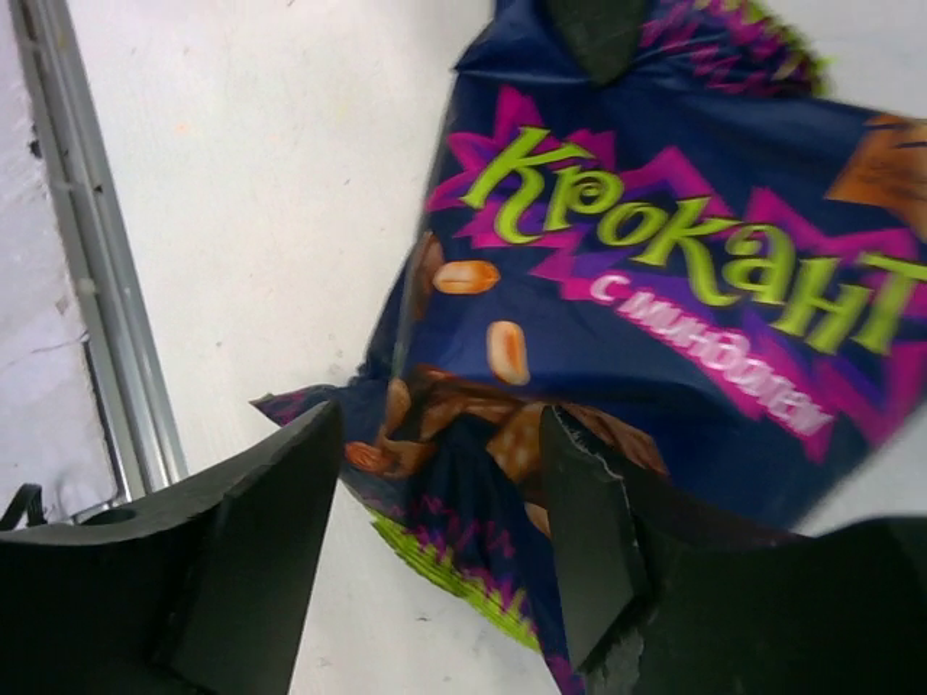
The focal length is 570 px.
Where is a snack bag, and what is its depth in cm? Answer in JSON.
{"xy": [671, 252], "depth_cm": 14.7}
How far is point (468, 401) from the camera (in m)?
0.156
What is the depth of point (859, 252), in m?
0.135
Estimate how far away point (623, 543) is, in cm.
7.5
